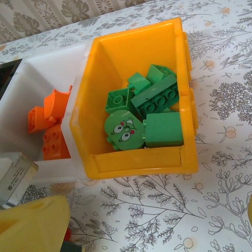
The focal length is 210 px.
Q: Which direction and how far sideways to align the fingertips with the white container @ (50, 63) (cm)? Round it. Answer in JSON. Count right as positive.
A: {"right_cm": -15}
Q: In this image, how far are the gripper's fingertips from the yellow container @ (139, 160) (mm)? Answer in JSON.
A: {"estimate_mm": 113}
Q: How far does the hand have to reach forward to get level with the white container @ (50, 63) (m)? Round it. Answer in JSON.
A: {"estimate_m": 0.24}
